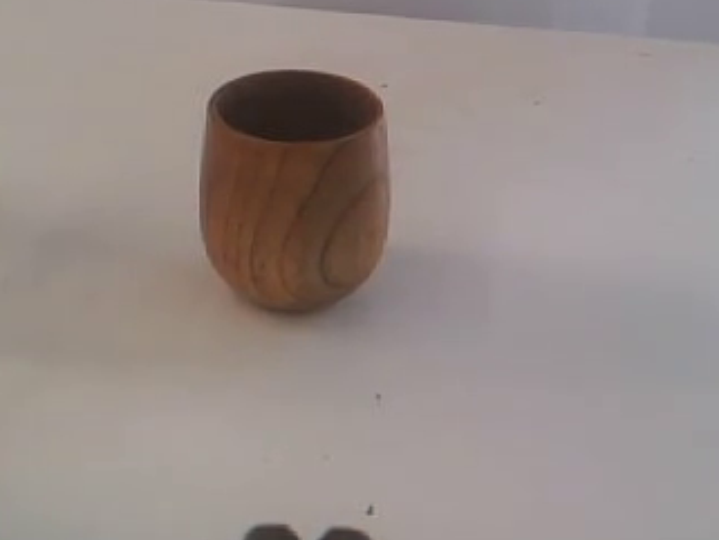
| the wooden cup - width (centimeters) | 7 |
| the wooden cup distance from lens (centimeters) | 40 |
